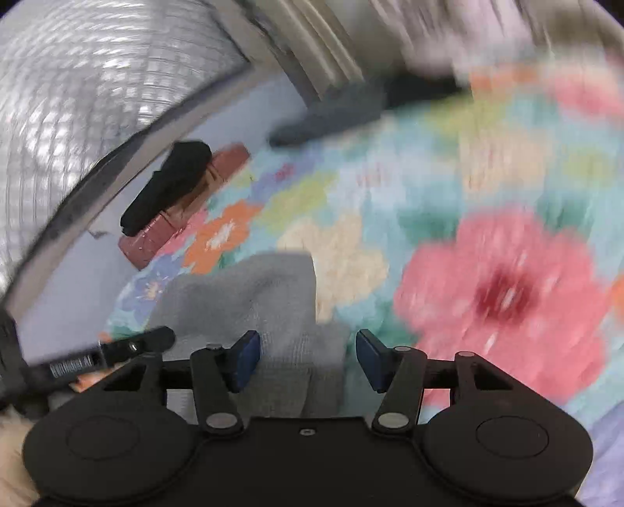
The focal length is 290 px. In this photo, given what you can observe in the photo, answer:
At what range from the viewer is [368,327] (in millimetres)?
203

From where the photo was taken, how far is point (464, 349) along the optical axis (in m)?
0.15

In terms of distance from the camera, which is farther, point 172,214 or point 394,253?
point 172,214

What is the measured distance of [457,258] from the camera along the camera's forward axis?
0.20 m

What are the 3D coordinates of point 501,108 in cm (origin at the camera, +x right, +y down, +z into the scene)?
(27.9, -23.3, 29.8)

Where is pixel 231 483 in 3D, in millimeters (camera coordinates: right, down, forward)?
(-13, 37, 40)

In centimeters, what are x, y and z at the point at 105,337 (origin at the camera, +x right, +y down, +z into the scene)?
(-39.4, 13.1, 45.8)

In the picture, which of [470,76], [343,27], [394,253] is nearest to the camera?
[394,253]

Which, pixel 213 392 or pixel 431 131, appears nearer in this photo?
pixel 213 392

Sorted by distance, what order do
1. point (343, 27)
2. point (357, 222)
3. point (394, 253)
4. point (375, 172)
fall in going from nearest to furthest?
point (394, 253) < point (357, 222) < point (375, 172) < point (343, 27)

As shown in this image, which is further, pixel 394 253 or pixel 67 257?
pixel 67 257

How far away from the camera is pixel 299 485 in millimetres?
40

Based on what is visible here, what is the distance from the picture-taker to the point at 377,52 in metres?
1.03

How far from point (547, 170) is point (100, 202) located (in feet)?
3.40

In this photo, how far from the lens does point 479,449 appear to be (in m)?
0.04

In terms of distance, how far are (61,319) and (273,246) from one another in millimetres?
836

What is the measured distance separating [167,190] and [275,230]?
0.42 meters

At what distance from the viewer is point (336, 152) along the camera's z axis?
17.68 inches

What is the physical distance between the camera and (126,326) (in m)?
0.42

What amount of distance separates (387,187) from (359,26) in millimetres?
1223

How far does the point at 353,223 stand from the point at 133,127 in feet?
2.83

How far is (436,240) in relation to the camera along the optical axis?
22.2 centimetres

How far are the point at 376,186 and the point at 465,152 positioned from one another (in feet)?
0.39
